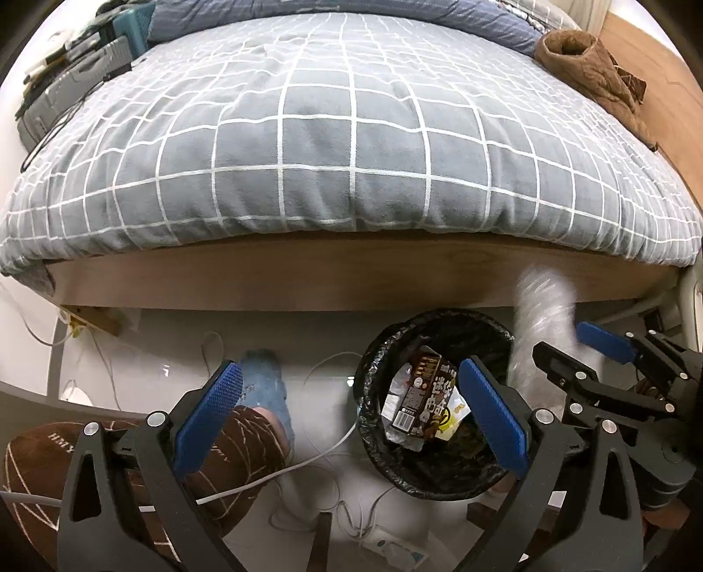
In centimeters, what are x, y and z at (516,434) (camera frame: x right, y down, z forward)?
(5.1, 4.4, 6.2)

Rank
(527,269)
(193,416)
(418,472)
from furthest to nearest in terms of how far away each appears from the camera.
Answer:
(418,472) > (527,269) > (193,416)

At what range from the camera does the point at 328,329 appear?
0.627 m

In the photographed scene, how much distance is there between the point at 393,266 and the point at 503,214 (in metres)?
0.123

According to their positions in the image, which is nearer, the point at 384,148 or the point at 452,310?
the point at 384,148

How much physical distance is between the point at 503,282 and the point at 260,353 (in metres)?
0.498

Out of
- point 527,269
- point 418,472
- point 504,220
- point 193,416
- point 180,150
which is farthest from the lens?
point 418,472

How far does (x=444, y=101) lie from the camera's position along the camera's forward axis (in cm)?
16.5

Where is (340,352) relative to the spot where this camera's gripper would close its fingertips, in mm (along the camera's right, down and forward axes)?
(-18, 108, 475)

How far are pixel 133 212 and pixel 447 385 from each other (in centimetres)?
50.8

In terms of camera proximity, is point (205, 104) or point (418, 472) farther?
point (418, 472)

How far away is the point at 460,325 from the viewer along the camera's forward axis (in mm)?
391

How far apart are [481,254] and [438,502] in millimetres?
572

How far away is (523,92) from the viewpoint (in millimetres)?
232

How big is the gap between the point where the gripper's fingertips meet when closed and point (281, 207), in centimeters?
10.8

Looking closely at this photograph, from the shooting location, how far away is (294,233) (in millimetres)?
215

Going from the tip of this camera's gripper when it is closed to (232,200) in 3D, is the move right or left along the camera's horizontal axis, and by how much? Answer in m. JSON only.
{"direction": "left", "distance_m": 0.080}

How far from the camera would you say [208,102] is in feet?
0.527

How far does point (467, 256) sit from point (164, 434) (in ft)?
0.890

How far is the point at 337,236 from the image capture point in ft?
0.726

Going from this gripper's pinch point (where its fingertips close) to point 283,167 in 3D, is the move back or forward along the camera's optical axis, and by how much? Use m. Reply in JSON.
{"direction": "forward", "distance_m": 0.027}

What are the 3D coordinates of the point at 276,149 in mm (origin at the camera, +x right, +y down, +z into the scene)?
(-47, -90, 154)

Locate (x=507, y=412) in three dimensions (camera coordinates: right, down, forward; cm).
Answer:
(5.2, 4.0, 7.1)

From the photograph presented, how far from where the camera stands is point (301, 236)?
21.8 centimetres

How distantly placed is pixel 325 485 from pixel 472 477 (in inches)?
13.40

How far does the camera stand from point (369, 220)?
0.177 meters

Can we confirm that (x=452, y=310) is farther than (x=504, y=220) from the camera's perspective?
Yes
